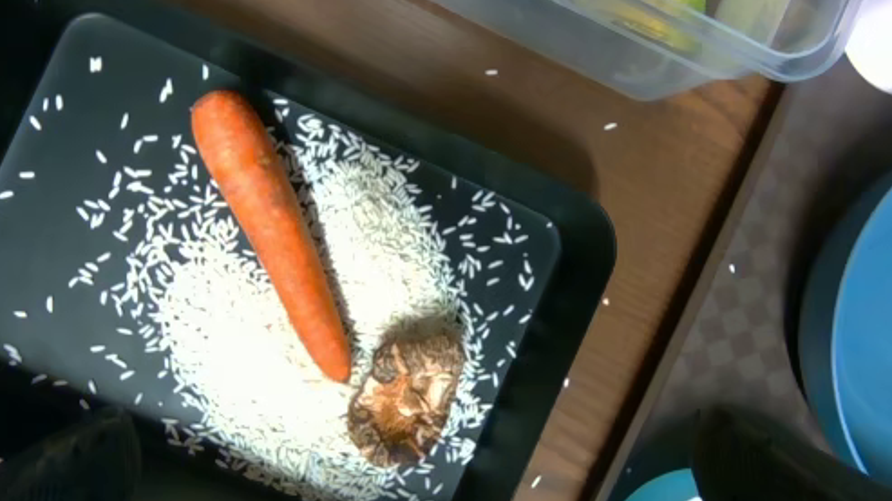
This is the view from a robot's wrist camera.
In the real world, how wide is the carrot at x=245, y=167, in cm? 2.4 cm
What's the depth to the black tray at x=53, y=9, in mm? 251 mm
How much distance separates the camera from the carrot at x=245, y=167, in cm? 24.2 cm
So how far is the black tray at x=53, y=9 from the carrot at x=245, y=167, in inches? 4.4 in
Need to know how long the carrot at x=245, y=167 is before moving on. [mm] 133 mm
